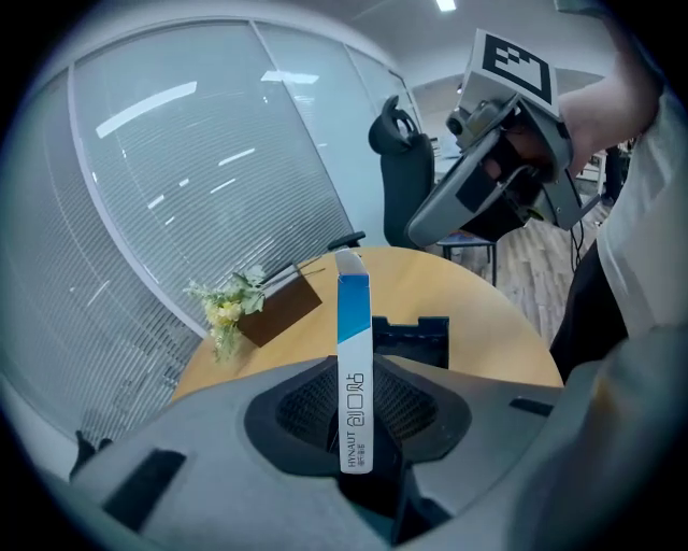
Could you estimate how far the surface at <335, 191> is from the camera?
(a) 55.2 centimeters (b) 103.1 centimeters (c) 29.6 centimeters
b
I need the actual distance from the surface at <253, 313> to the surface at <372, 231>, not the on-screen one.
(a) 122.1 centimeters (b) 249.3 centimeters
a
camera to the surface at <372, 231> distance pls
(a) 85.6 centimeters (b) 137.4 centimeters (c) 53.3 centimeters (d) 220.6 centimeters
b
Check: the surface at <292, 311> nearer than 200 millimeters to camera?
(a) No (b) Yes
a
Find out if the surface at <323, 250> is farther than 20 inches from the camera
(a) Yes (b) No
a
